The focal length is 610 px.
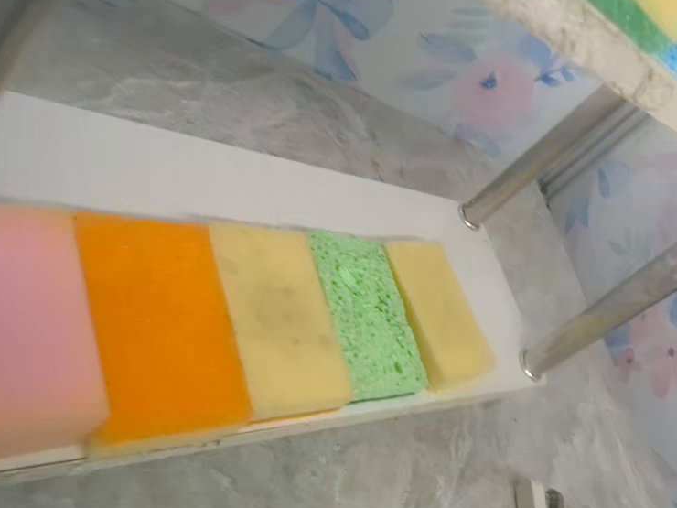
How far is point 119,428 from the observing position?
1.023 feet

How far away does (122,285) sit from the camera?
0.35m

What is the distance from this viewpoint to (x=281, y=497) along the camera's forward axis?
430mm

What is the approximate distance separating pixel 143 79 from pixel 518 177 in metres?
0.33

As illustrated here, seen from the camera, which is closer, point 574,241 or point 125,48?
point 125,48

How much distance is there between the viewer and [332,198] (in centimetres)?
50.8

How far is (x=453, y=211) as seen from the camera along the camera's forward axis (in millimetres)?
613

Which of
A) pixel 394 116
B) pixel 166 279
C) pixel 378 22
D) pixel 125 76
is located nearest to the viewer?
pixel 166 279

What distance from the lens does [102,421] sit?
30.8cm

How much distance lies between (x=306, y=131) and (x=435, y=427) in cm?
30.6

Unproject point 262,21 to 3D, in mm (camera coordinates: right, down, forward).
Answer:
(-72, -230, 689)

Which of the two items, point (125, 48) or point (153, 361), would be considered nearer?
point (153, 361)

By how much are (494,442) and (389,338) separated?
21.4 cm

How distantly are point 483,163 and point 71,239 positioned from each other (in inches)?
25.03

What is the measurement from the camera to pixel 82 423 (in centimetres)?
30.1

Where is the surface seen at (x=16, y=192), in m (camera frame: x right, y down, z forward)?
(-0.150, -0.030, 0.363)

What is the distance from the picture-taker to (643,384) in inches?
32.77

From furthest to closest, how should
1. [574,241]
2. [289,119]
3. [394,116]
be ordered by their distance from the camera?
1. [574,241]
2. [394,116]
3. [289,119]

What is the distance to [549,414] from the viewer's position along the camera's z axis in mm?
652

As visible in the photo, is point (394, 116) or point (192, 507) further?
point (394, 116)

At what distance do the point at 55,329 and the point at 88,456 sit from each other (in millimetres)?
54

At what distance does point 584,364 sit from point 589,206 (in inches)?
12.32

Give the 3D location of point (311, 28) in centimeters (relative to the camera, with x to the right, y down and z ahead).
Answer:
(-2.3, -23.2, 70.5)
